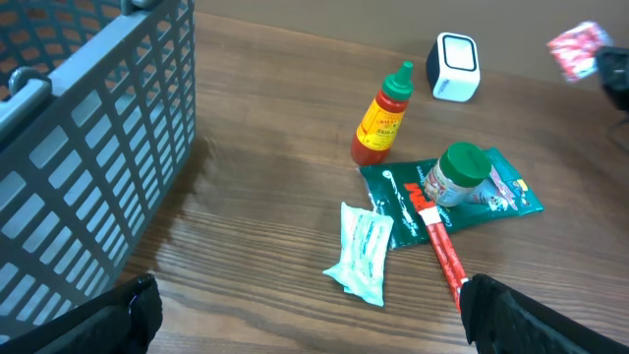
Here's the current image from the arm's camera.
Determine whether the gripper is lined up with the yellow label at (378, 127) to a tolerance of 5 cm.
No.

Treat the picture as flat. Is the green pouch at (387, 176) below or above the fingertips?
Above.

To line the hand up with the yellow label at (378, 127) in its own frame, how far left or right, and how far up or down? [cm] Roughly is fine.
9 cm to the right, then 7 cm down.

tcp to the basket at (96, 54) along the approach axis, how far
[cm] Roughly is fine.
13 cm.

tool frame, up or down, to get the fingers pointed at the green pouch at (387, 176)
Down.

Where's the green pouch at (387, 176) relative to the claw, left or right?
Right.

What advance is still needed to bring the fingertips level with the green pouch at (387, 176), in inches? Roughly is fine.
15 in.

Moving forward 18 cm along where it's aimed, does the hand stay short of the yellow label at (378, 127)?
Yes.

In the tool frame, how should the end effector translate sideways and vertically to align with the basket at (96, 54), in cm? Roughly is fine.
13 cm to the left, then 6 cm up.

